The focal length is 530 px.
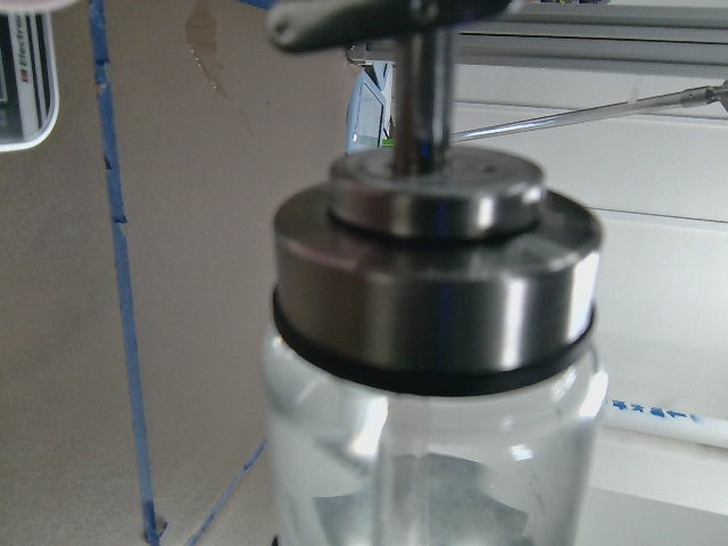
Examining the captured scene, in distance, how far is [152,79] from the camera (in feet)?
0.955

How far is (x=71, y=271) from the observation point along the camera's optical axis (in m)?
0.253

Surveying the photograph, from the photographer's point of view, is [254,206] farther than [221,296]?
Yes

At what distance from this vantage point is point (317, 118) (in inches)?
21.34

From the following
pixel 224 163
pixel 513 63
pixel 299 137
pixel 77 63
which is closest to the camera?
pixel 77 63

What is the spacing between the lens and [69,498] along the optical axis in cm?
27.3

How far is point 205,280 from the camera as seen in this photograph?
0.373m

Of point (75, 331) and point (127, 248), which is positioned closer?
point (75, 331)

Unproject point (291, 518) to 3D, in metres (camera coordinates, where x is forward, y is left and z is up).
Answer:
(0.277, 0.039, -0.130)

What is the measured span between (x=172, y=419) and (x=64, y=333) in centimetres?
12.6

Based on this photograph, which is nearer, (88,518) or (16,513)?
(16,513)

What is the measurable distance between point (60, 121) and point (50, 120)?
0.110 ft

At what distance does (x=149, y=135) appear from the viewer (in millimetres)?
294

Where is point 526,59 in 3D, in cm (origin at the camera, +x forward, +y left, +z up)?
(53.8, -16.4, 21.7)

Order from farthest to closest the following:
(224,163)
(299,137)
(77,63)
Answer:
1. (299,137)
2. (224,163)
3. (77,63)

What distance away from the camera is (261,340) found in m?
0.483

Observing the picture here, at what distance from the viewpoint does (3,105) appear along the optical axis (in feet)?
0.608

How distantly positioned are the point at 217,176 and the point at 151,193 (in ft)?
0.242

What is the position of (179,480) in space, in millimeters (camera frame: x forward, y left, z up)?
(377, 134, -150)

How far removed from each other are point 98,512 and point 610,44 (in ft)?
1.891

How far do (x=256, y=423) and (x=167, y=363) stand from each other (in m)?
0.179

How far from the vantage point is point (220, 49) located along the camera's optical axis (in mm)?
351

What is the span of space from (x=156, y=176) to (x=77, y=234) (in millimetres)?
66
